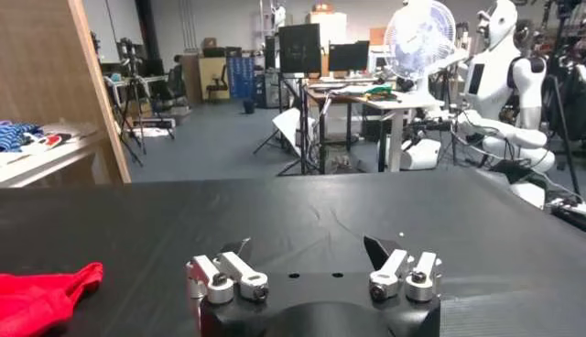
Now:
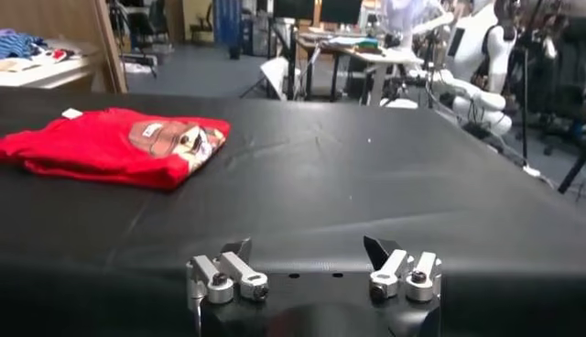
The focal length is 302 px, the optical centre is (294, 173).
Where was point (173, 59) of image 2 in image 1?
[190, 120]
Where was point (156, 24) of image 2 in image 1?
[174, 89]
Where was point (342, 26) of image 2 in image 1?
[352, 72]
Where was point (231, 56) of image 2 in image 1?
[245, 110]
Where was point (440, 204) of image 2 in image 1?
out of view
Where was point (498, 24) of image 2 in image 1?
[522, 56]
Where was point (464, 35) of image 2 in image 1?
[484, 70]
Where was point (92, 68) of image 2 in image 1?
[92, 148]
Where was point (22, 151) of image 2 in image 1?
out of view
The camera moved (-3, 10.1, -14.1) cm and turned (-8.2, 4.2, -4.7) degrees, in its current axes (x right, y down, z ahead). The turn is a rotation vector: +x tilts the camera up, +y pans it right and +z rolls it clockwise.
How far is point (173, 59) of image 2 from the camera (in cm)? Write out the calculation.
In image 1: (190, 120)
Lens distortion: small
Corrected for the turn = (190, 120) rotated by (8.2, -4.2, 4.7) degrees = (167, 62)
Parallax in x = 167 - 173 = -6 px, too small to triangulate
Estimated depth ≈ 528.5 cm
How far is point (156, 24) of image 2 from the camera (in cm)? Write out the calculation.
In image 1: (174, 89)
Lens distortion: small
Corrected for the turn = (174, 89) rotated by (8.2, -4.2, 4.7) degrees = (150, 25)
Parallax in x = 150 - 156 = -6 px, too small to triangulate
Estimated depth ≈ 562.8 cm
